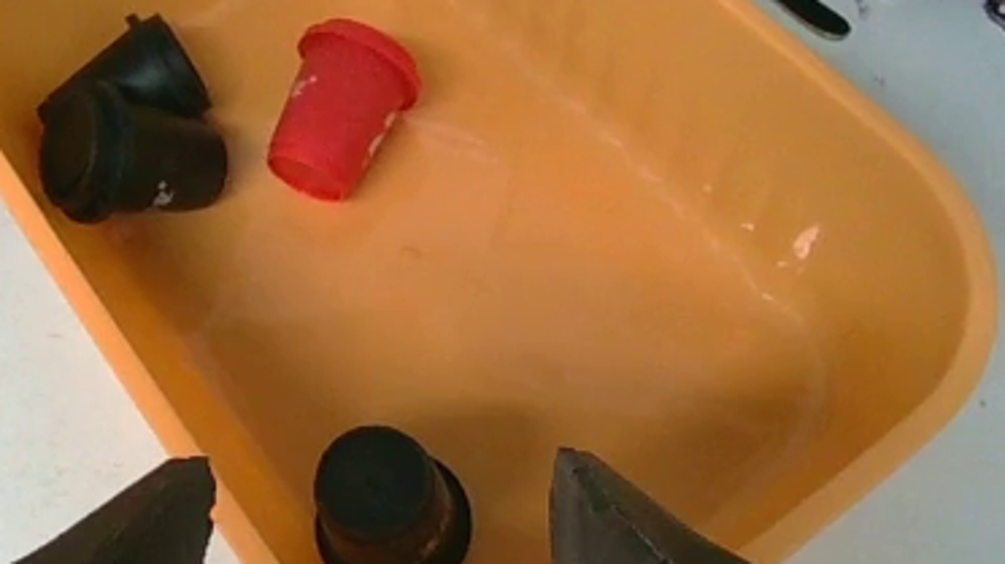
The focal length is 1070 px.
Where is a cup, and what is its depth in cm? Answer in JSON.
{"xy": [357, 82], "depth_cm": 28.4}
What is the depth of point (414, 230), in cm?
29.4
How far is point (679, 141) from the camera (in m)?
0.275
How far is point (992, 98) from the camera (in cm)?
30.6
